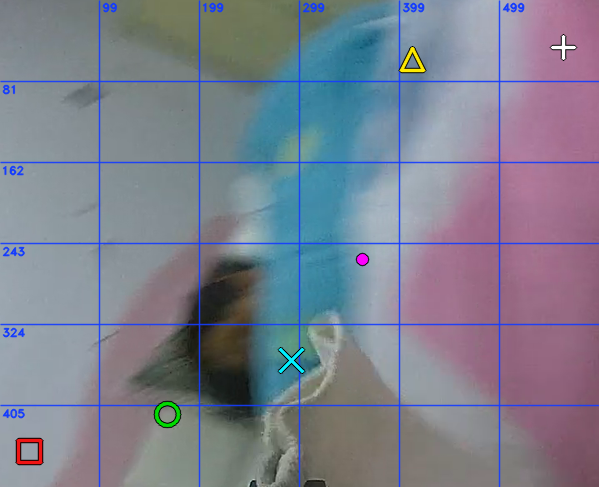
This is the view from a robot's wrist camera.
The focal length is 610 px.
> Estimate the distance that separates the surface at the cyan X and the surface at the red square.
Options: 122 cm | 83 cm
83 cm
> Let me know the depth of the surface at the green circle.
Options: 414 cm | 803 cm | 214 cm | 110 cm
110 cm
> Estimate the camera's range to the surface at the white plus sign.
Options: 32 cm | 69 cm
32 cm
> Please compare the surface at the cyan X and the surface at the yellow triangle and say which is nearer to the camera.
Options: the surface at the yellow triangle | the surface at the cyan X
the surface at the yellow triangle
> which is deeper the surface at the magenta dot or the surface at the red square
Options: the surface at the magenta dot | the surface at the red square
the surface at the red square
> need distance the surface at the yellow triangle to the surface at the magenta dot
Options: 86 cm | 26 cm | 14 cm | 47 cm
14 cm
